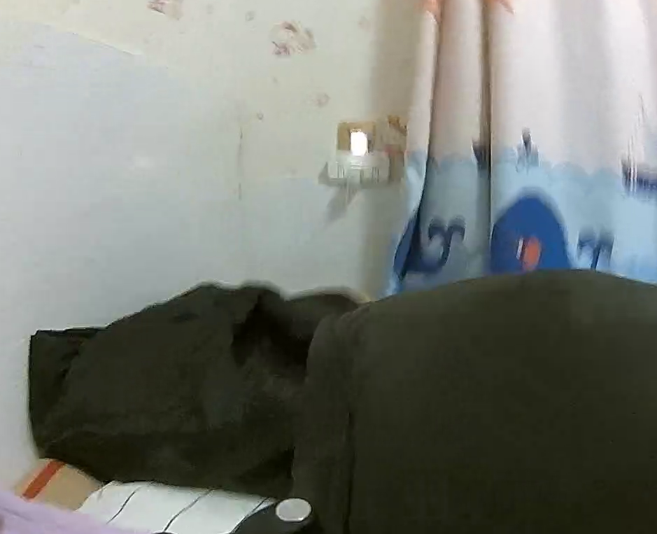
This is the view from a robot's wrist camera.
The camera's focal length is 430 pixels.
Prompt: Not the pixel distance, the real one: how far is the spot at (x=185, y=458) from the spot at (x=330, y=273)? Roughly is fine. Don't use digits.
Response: Twenty-eight inches

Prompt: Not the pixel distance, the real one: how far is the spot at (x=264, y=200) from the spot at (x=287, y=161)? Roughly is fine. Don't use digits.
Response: Five inches

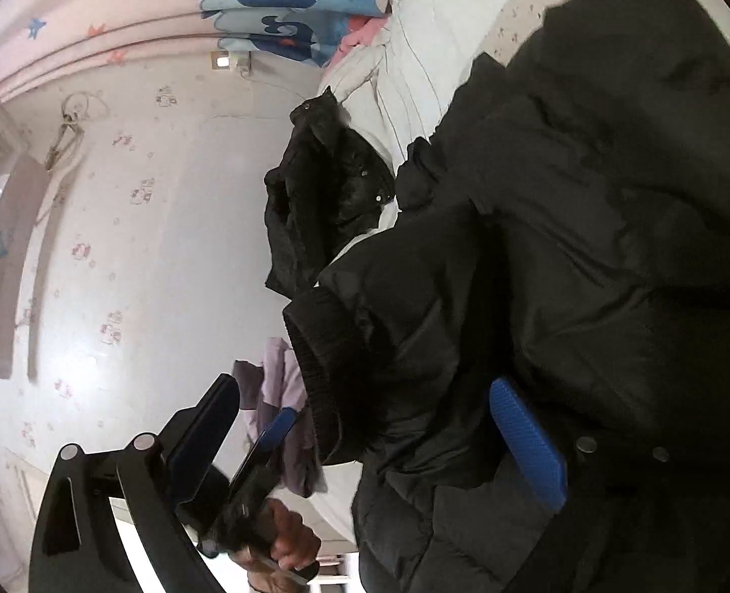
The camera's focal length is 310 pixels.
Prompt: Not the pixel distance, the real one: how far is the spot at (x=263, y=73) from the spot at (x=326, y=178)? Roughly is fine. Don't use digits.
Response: Twenty-four inches

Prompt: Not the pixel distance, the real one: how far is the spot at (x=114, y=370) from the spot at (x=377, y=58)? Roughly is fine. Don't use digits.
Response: Forty-nine inches

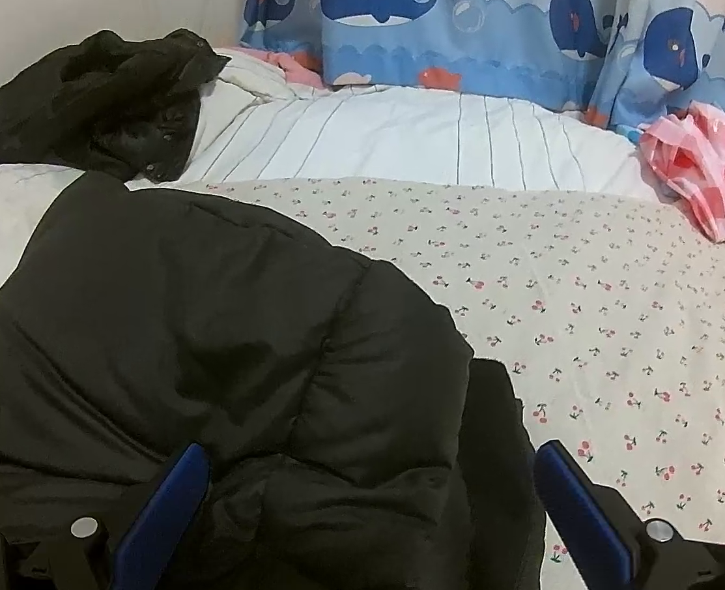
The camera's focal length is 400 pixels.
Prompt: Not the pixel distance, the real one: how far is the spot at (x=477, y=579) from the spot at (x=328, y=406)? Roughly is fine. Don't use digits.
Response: Four inches

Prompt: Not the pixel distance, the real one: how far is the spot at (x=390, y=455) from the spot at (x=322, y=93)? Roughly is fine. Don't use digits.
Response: Thirty-four inches

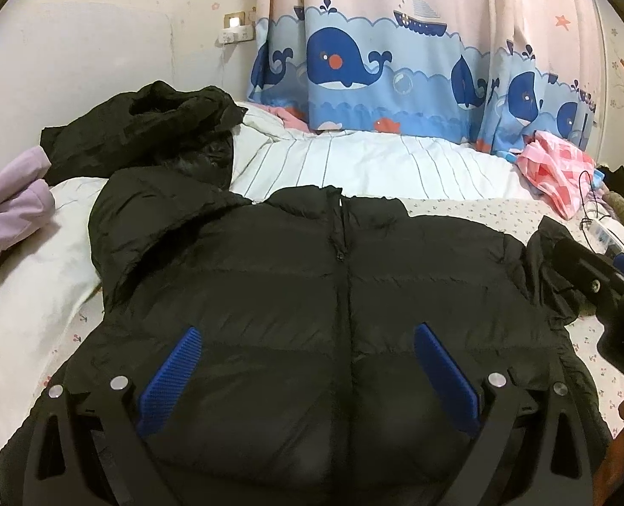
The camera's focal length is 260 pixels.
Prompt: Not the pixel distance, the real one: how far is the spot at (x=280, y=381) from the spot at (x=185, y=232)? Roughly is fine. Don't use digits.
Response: Nine inches

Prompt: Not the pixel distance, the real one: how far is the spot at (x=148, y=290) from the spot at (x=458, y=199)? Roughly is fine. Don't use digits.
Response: Twenty-five inches

